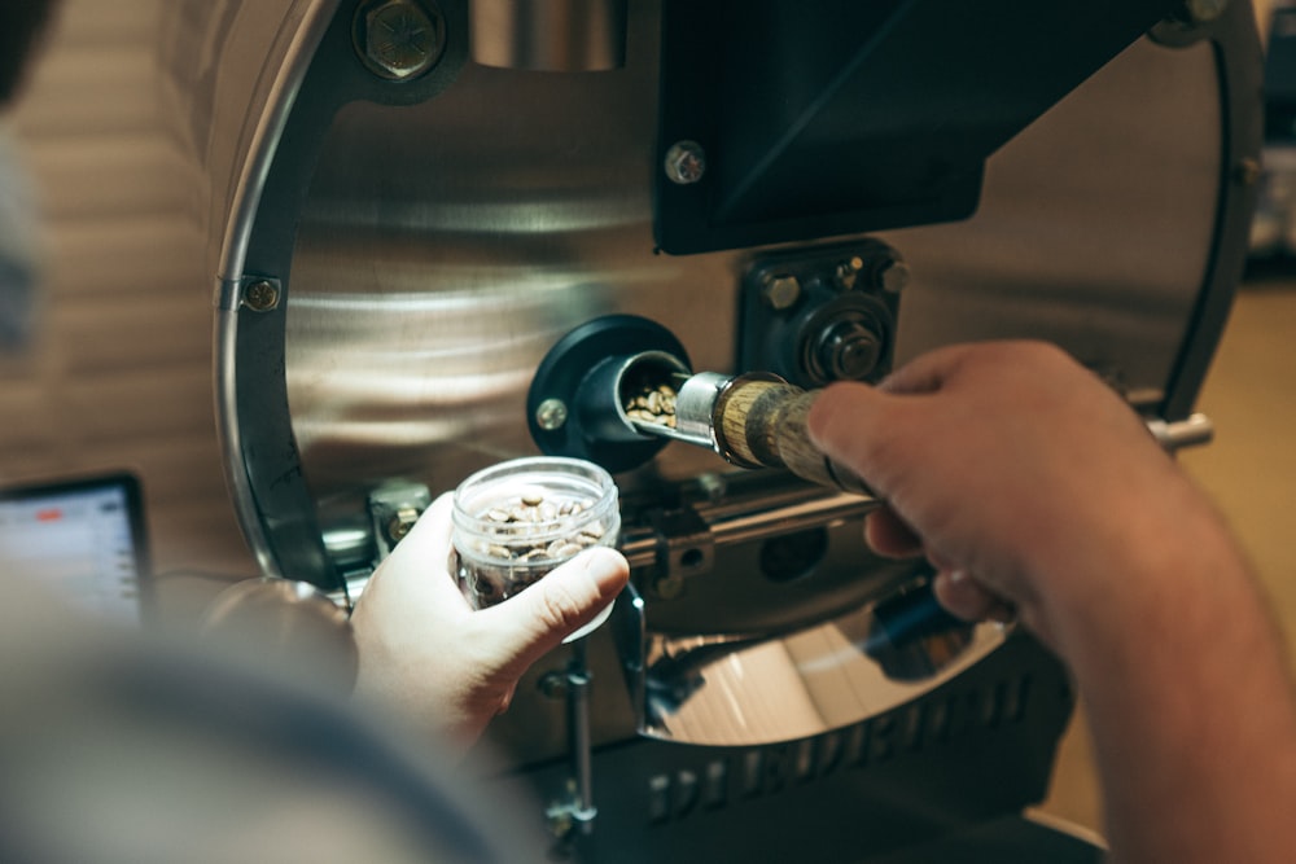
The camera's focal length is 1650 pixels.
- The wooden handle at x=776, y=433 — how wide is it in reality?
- 3.6 centimeters
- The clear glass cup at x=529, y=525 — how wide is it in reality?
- 7.6 centimeters
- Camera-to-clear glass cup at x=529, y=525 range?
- 69.3 centimeters
